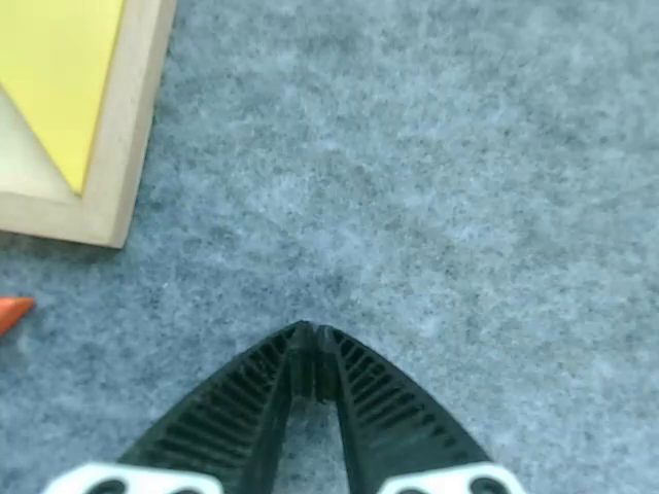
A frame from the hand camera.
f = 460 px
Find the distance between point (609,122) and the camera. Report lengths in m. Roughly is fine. about 0.13 m
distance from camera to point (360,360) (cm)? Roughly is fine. about 10 cm
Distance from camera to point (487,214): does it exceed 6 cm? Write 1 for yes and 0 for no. 1
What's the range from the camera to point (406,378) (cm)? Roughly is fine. about 10 cm
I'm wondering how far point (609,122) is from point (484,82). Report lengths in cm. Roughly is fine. about 3 cm
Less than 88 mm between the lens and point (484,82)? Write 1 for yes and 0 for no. 0
